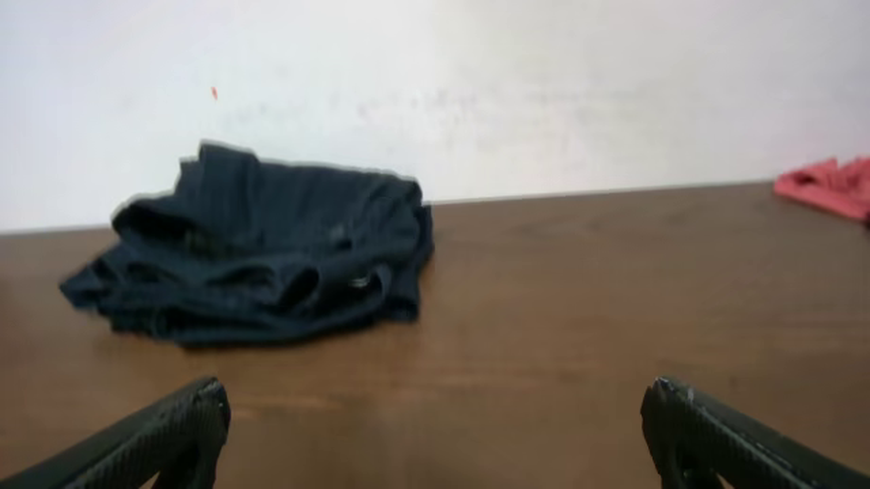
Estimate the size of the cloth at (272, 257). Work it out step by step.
Physical size ≈ 25.6 cm
Edge pixels: (115, 230), (416, 282)
Size in the image = √((416 − 115)² + (282 − 230)²) = 305 px
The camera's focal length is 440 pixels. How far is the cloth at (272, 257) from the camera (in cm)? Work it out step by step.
Distance from the camera = focal length × physical size ÷ size in the image = 440 × 25.6 ÷ 305 = 36.9 cm
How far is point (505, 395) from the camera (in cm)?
32.2
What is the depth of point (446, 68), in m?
0.548
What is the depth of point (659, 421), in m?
0.091
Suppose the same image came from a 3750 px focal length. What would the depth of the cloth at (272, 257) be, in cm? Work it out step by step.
Distance from the camera = focal length × physical size ÷ size in the image = 3750 × 25.6 ÷ 305 = 314.8 cm
